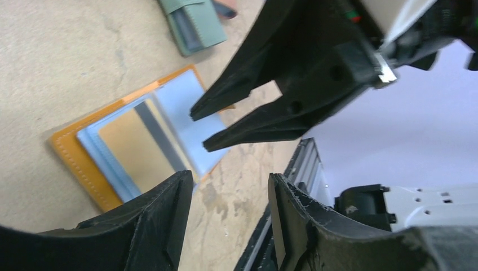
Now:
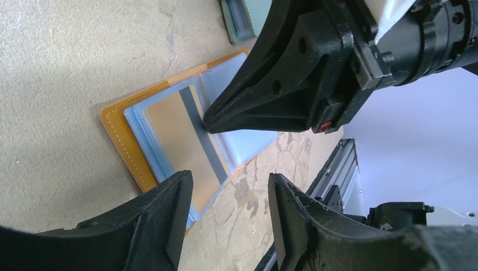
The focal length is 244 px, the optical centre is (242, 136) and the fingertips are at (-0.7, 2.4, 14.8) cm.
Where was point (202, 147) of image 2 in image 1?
[166, 158]
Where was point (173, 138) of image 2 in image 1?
[132, 154]
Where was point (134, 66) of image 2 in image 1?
[84, 81]
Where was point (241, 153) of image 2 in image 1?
[204, 160]
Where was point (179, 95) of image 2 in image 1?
[134, 110]
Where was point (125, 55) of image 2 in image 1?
[73, 70]
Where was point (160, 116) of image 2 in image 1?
[117, 134]
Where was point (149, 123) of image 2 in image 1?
[106, 142]
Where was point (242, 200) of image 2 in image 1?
[211, 204]
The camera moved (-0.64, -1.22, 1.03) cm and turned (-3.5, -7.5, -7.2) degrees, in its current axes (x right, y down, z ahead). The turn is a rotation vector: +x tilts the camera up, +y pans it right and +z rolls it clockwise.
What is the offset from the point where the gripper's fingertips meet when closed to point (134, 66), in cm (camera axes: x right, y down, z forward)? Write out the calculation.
In image 1: (84, 81)
Lens distortion: small
Without the rotation = (84, 81) rotated by (3.5, 7.5, 7.2) degrees = (132, 53)
Parallax in y = 53 - 66 = -13 px
Pixels from centre = 53 - 136 = -83 px
Depth = (focal length * move down - pixels from centre * move ahead) / parallax = (244 * (-1.22) - (-83) * 1.03) / (-13) = (-297.68 - (-85.49)) / (-13) = -212.19 / (-13) = 16.3 cm
Right of the camera = (x - centre x) * depth / focal length = (134 - 242) * 16.3 / 244 = -7.2 cm
Down from the camera = (y - centre y) * depth / focal length = (66 - 136) * 16.3 / 244 = -4.7 cm
From the fingertips = (right, down, depth) - fingertips = (-7.2, -4.7, 16.3) - (-0.7, 2.4, 14.8) = (-6.5, -7.1, 1.5) cm
Between the fingers? no
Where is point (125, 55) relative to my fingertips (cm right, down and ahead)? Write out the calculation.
In image 1: (73, 70)
Lens distortion: small
Without the rotation = (73, 70) rotated by (3.5, 7.5, 7.2) degrees = (123, 42)
Parallax in y = 42 - 55 = -13 px
Pixels from centre = 42 - 136 = -94 px
Depth = (focal length * move down - pixels from centre * move ahead) / parallax = (244 * (-1.22) - (-94) * 1.03) / (-13) = (-297.68 - (-96.82)) / (-13) = -200.86 / (-13) = 15.5 cm
Right of the camera = (x - centre x) * depth / focal length = (125 - 242) * 15.5 / 244 = -7.4 cm
Down from the camera = (y - centre y) * depth / focal length = (55 - 136) * 15.5 / 244 = -5.1 cm
From the fingertips = (right, down, depth) - fingertips = (-7.4, -5.1, 15.5) - (-0.7, 2.4, 14.8) = (-6.7, -7.5, 0.7) cm
Between the fingers? no
